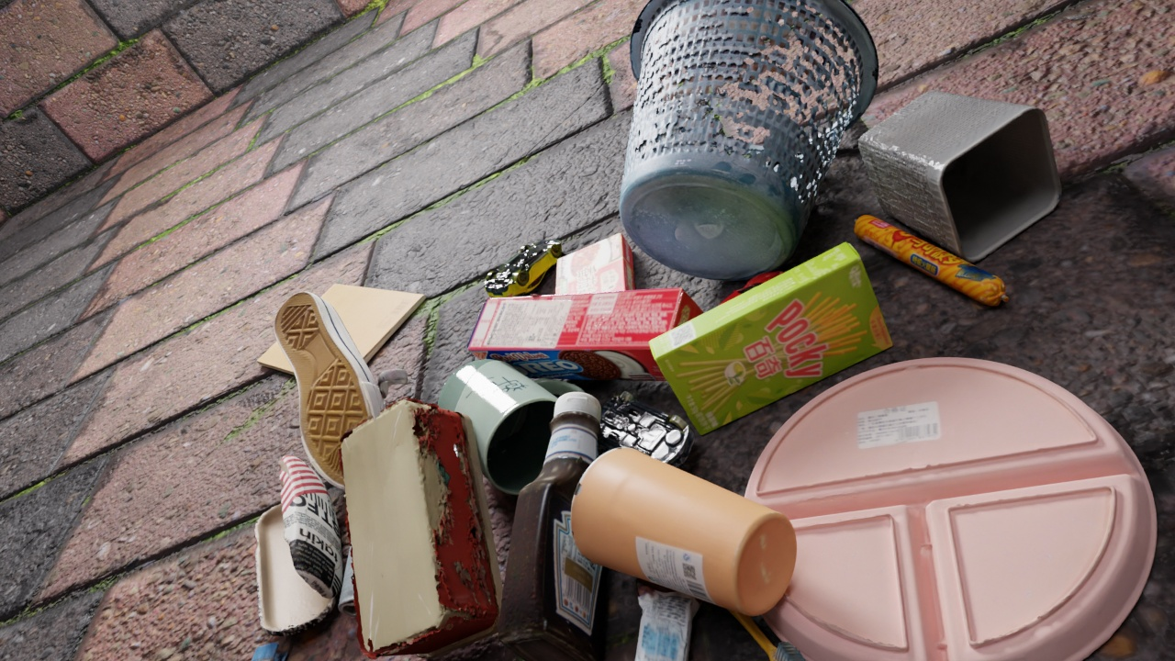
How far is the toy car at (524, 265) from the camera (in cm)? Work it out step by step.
Opposite edges: (488, 296), (561, 242)
Physical size ≈ 9.7 cm
Size in the image = √((561 - 488)² + (296 - 242)²) = 91 px
Focal length ≈ 840 px
Depth = focal length · physical size / size in the image = 840 · 9.7 / 91 = 89.5 cm
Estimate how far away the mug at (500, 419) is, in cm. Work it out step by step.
Opposite edges: (558, 380), (501, 491)
Physical size ≈ 10.3 cm
Size in the image = √((558 - 501)² + (491 - 380)²) = 125 px
Depth = focal length · physical size / size in the image = 840 · 10.3 / 125 = 69.2 cm
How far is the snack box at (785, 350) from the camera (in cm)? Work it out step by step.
Opposite edges: (672, 390), (873, 290)
Physical size ≈ 16.1 cm
Size in the image = √((873 - 672)² + (390 - 290)²) = 225 px
Depth = focal length · physical size / size in the image = 840 · 16.1 / 225 = 60.1 cm
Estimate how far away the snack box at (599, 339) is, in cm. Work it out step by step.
Opposite edges: (474, 324), (700, 313)
Physical size ≈ 18.8 cm
Size in the image = √((700 - 474)² + (324 - 313)²) = 226 px
Depth = focal length · physical size / size in the image = 840 · 18.8 / 226 = 69.9 cm
